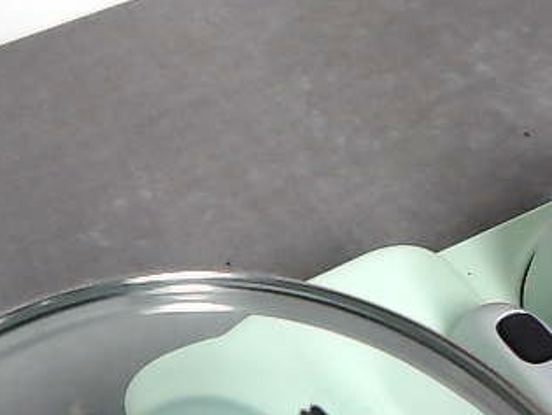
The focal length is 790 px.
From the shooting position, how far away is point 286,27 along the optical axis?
638mm

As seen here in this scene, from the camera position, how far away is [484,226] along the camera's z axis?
19.82 inches

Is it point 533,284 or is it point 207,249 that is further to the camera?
point 207,249

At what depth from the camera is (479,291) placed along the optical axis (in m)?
0.40

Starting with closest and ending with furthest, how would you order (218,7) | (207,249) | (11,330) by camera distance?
(11,330)
(207,249)
(218,7)

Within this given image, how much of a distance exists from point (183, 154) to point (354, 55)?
160 mm

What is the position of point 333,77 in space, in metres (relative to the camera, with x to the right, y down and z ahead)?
(0.042, -0.095, 0.597)

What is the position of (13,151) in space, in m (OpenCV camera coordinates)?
(-0.185, -0.040, 0.550)

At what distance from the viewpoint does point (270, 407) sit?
181 millimetres

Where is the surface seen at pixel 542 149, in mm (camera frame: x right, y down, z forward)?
(173, -37, 546)

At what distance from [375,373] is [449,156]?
0.38 metres

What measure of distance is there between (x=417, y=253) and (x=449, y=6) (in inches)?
13.16

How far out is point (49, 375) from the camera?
0.17m

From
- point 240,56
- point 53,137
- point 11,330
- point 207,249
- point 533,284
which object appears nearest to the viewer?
point 11,330

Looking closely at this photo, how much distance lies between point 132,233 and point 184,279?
32.6 centimetres

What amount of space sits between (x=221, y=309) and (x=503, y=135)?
41.2 cm

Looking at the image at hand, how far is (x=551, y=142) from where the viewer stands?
1.806ft

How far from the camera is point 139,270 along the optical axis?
481 mm

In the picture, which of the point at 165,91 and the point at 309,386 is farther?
the point at 165,91

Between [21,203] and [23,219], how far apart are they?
0.048 feet

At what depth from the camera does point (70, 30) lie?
2.099 feet

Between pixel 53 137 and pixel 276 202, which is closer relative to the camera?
pixel 276 202

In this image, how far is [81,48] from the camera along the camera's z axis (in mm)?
624
